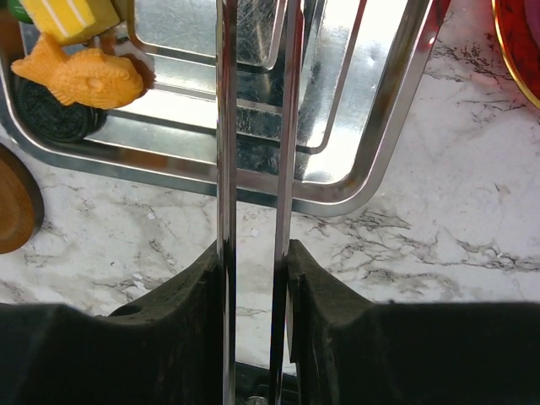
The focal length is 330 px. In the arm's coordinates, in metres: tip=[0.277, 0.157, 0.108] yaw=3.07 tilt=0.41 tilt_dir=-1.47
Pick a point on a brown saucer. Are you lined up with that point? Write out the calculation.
Brown saucer: pixel (21, 200)
Spot straight below the gripper: (269, 167)
Error right in the image ≈ -0.186 m
Error up in the image ≈ -0.027 m
Image right, in the arm's axes = (cos(yaw), sin(yaw)) = (cos(3.07), sin(3.07)) = (-0.997, 0.072)
Image up, in the arm's axes = (-sin(yaw), cos(yaw)) = (-0.072, -0.997)
Move = error right × image right + error up × image up = -0.186 × (-0.997, 0.072) + (-0.027) × (-0.072, -0.997) = (0.187, 0.014) m
Goal = tip + move = (0.277, 0.157) + (0.187, 0.014) = (0.464, 0.171) m
Length of the move = √(0.187² + 0.014²) = 0.188 m
Lined up (within 0.02 m)? 0.188 ≥ 0.02, so no
